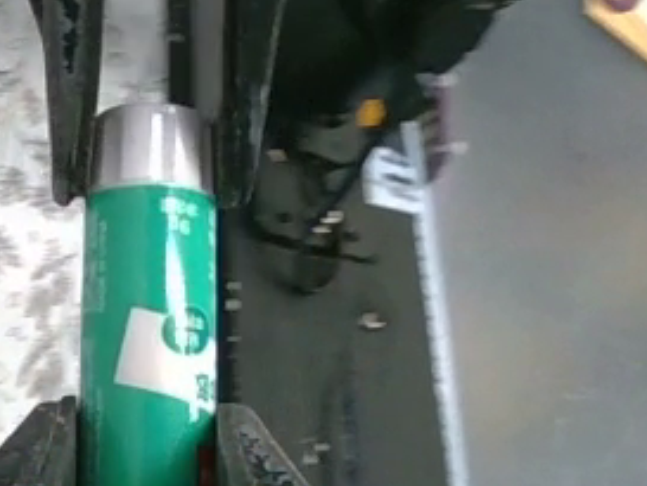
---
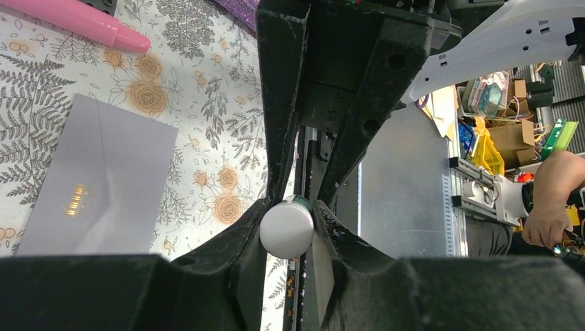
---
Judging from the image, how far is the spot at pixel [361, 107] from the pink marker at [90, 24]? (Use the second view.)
They're about 0.328 metres apart.
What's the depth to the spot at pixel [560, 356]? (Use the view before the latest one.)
Estimated at 0.576 metres.
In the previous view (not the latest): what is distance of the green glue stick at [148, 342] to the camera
Maybe 0.135 metres.
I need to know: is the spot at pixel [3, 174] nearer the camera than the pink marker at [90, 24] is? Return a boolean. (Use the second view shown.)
True
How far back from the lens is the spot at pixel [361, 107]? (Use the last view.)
The camera is 0.134 metres from the spot at pixel [361, 107].
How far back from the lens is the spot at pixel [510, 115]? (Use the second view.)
Depth: 3.153 metres.
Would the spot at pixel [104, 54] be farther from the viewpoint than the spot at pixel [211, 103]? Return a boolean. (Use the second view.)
False
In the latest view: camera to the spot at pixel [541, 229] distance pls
Close to 0.829 metres.
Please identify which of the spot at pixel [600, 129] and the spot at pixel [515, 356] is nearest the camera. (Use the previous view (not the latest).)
The spot at pixel [515, 356] sits closer.
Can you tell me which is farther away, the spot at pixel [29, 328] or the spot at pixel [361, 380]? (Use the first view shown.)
Looks like the spot at pixel [361, 380].
